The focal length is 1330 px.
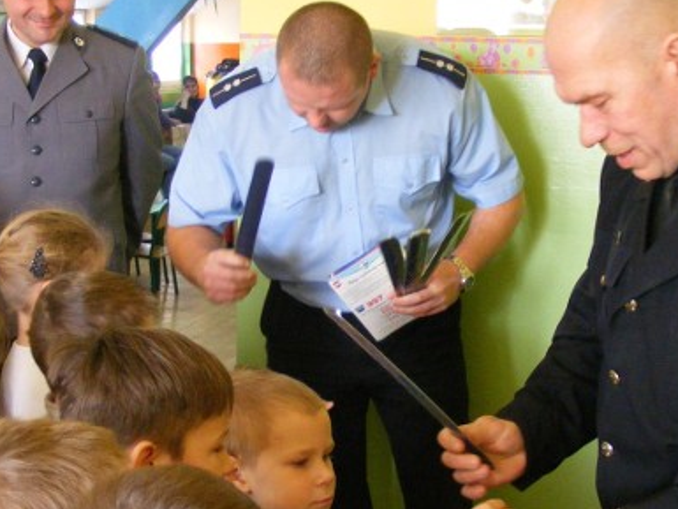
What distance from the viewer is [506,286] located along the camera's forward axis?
3.26 metres

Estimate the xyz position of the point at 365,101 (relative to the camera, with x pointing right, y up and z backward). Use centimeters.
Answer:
(6, 34, -294)

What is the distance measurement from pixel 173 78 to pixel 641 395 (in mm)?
11948

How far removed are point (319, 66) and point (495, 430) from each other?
35.5 inches

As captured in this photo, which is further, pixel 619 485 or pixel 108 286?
pixel 108 286

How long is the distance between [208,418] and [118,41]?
1.79m

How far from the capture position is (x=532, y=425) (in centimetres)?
220

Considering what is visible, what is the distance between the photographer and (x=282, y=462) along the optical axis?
6.86 ft

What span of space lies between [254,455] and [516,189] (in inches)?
45.5

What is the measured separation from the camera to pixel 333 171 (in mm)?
2982

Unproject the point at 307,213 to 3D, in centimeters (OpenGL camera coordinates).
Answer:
(-7, 9, -299)

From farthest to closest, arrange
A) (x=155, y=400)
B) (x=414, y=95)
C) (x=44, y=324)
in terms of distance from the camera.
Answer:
(x=414, y=95), (x=44, y=324), (x=155, y=400)

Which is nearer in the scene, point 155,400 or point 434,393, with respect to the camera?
point 155,400

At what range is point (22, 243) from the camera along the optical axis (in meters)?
2.67

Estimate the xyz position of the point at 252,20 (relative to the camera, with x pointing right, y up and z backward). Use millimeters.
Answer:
(-213, 578, -3298)

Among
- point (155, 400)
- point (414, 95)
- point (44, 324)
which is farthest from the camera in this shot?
point (414, 95)

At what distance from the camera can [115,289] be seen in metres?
2.40

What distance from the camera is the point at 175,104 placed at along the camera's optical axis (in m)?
12.3

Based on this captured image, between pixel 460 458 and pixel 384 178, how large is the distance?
95 centimetres

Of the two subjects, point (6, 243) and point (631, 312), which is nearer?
point (631, 312)

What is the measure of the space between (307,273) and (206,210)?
0.91 feet

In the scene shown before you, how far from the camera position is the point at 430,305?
9.40 ft

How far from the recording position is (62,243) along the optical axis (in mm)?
2685
